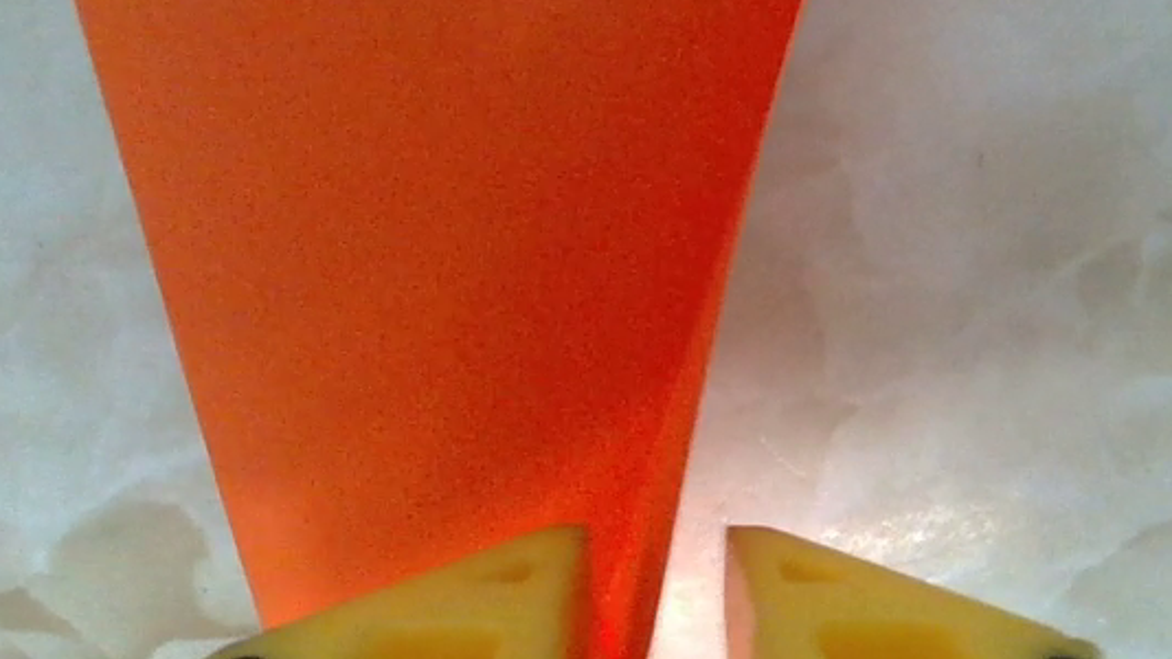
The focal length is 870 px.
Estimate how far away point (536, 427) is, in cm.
12.2
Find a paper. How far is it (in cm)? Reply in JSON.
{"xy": [437, 106], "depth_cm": 11.5}
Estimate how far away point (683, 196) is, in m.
0.115
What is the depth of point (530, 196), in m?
0.116
